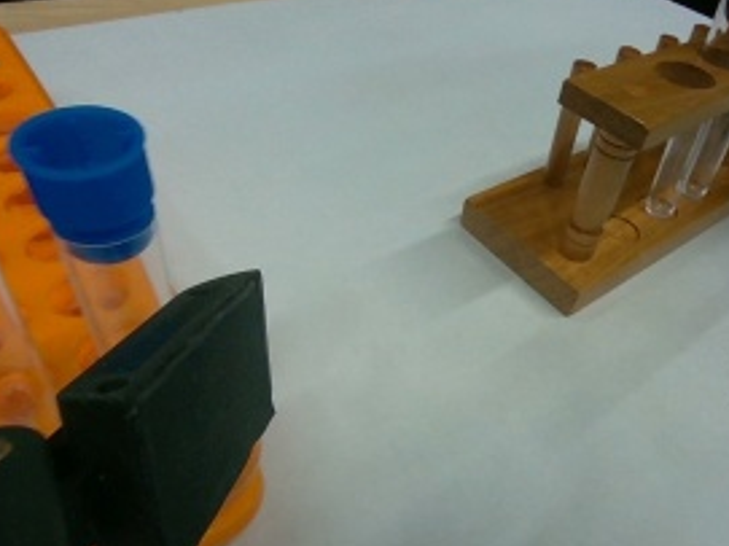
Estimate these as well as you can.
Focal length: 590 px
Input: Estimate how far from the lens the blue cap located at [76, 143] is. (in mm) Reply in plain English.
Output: Looking through the camera, the blue cap located at [76, 143] is about 81 mm away.
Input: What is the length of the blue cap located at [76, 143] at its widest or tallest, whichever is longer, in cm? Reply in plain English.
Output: The real-world length of the blue cap located at [76, 143] comes to approximately 2.2 cm.
